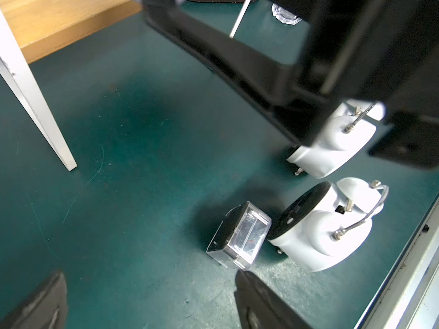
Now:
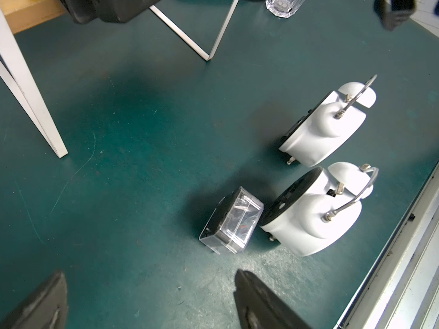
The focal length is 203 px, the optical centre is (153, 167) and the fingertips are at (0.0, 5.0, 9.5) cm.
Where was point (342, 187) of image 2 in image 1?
[351, 204]
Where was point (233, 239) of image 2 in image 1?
[241, 255]
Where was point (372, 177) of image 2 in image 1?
[383, 196]
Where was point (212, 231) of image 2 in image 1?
[219, 246]
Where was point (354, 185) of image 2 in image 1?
[364, 203]
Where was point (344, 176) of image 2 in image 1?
[353, 193]
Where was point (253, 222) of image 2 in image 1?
[261, 236]
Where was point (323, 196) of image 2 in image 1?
[331, 213]
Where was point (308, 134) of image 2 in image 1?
[316, 146]
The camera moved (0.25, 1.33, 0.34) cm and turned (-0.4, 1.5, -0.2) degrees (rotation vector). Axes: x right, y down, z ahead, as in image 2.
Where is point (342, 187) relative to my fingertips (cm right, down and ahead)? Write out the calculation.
Same point in image 1: (351, 204)
Lens distortion: small
Corrected for the turn = (351, 204) rotated by (0.4, -1.5, 0.2) degrees = (341, 202)
Disparity in y = 202 - 187 = 15 px
Pixels from centre = 202 - 167 = 35 px
Depth = (focal length · move down - pixels from centre · move ahead) / disparity = (203 · 1.33 - 35 · 0.34) / 15 = (269.99 - 11.9) / 15 = 258.09 / 15 = 17.2 cm
Right of the camera = (x - centre x) · depth / focal length = (342 - 153) · 17.2 / 203 = 16.0 cm
Down from the camera = (y - centre y) · depth / focal length = (187 - 167) · 17.2 / 203 = 1.7 cm
From the fingertips = (right, down, depth) - fingertips = (16.0, 1.7, 17.2) - (0.0, 5.0, 9.5) = (16.0, -3.3, 7.7) cm
If I closed now, would that point be between the fingertips? no
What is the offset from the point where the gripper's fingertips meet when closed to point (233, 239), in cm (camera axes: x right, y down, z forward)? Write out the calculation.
Same point in image 1: (241, 255)
Lens distortion: small, but non-square pixels can throw off triangulation
Estimated depth ≈ 19.0 cm
Right of the camera ≈ 7.5 cm
Down from the camera ≈ 6.3 cm
From the fingertips = (right, down, depth) - fingertips = (7.5, 6.3, 19.0) - (0.0, 5.0, 9.5) = (7.5, 1.3, 9.5) cm
If I closed now, would that point be between the fingertips? no
